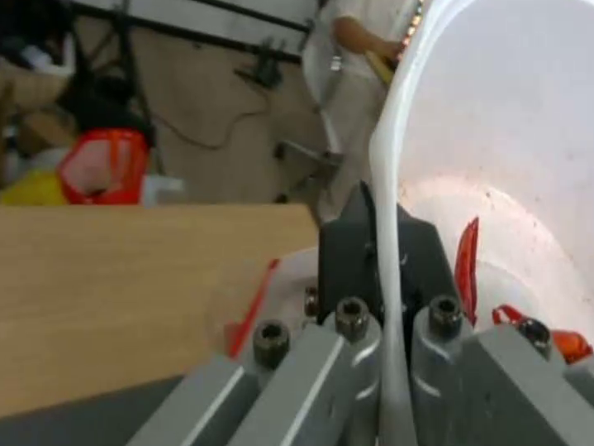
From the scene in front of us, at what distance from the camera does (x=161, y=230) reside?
662 mm

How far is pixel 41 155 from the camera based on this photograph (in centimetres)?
151.9

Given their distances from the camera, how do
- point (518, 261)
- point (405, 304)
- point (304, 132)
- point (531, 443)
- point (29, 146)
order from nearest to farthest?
point (531, 443), point (405, 304), point (518, 261), point (29, 146), point (304, 132)

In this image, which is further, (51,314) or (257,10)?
(257,10)

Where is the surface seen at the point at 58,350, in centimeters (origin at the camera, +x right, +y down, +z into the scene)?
(-27.7, 11.1, 49.6)

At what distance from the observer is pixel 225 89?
265.4 cm

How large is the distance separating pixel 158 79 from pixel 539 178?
97.75 inches

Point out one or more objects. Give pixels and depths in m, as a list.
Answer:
- bowl (567, 188): 0.215 m

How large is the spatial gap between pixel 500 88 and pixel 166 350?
476mm

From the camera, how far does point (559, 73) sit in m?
0.193

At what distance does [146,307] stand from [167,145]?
1.666 metres

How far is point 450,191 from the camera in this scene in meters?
0.226

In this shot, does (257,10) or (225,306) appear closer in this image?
(225,306)

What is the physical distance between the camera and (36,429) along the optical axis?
0.441 m

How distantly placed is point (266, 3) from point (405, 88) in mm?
3025

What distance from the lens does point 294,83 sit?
3.055 metres

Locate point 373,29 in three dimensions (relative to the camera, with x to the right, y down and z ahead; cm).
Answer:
(34.8, -65.2, 176.1)

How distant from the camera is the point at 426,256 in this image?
0.380 feet
